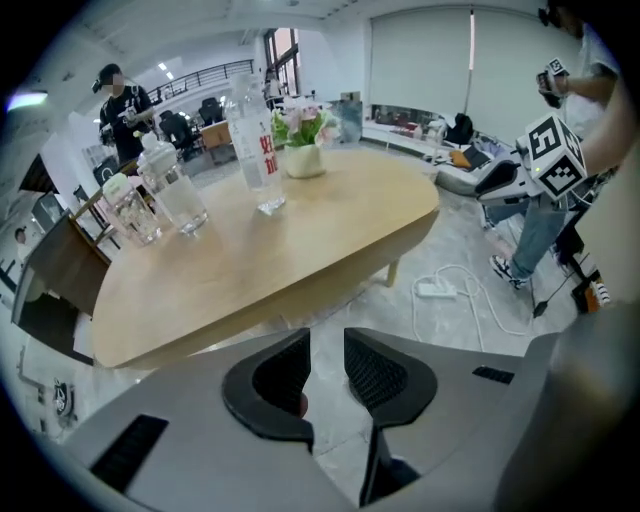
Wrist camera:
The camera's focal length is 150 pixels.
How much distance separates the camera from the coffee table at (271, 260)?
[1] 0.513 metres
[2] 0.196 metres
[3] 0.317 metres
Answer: 2
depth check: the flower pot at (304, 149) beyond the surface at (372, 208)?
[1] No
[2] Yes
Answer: 2
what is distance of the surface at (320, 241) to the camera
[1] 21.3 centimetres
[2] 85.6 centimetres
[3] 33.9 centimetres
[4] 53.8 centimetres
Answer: 1
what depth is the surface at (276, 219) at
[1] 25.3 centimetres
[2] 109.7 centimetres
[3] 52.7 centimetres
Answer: 1
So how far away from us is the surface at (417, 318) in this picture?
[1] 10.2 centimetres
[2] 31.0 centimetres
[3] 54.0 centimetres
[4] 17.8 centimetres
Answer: 3
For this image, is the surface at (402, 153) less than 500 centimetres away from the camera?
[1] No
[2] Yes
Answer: 2
